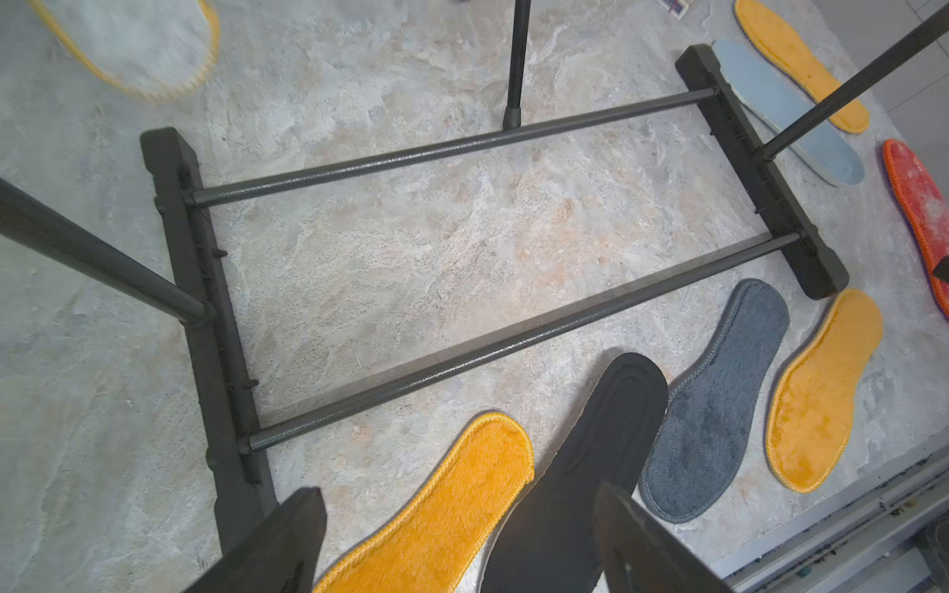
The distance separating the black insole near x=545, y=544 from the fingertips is 19.8 centimetres.
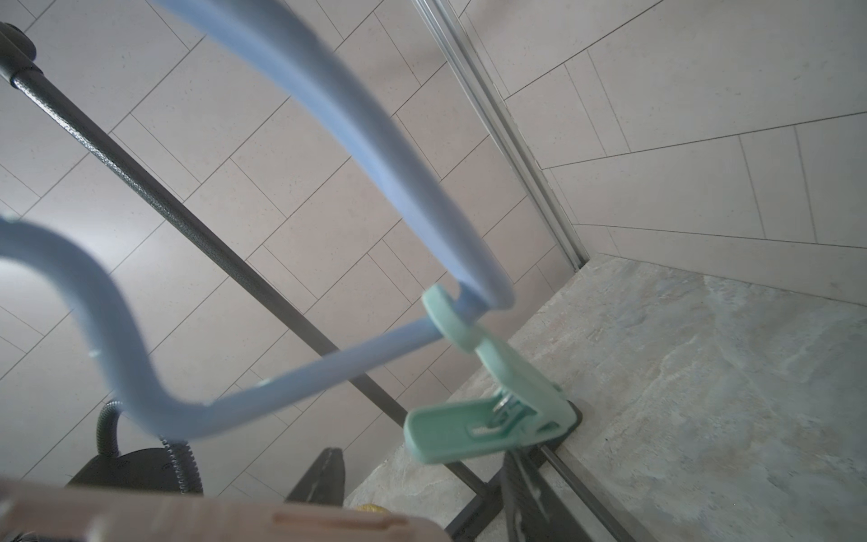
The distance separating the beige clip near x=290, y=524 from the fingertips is 4.7 centimetres.
